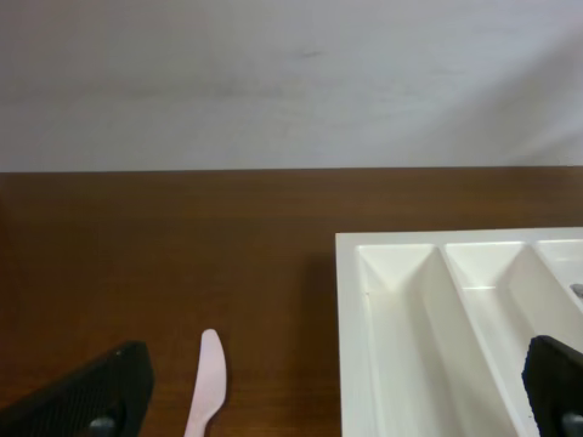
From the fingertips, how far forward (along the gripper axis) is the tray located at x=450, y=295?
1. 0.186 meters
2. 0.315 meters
1. 0.186 meters
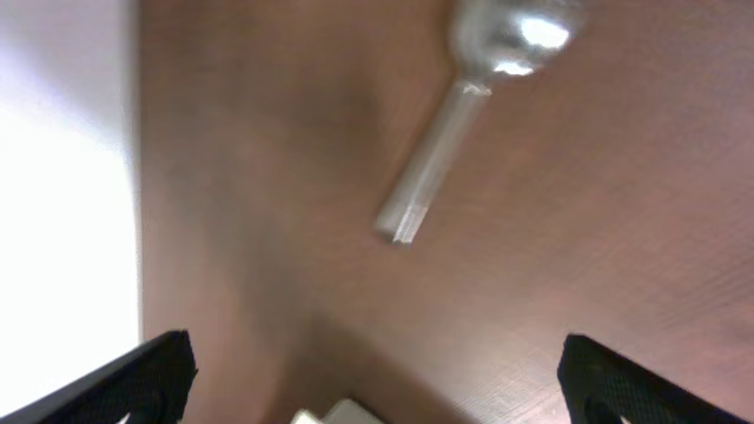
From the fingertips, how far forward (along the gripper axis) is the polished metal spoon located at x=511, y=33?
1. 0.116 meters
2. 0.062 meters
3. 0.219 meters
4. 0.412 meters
1. 0.116 meters
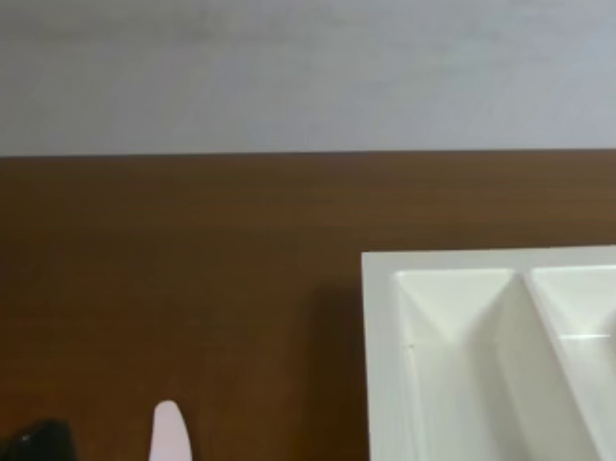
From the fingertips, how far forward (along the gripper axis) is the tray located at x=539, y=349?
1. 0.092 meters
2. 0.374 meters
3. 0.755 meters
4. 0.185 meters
4. 0.185 meters
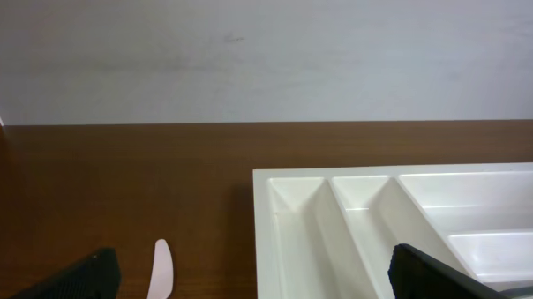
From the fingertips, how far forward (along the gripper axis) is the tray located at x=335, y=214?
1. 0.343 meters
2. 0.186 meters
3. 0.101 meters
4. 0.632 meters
2. 0.186 meters
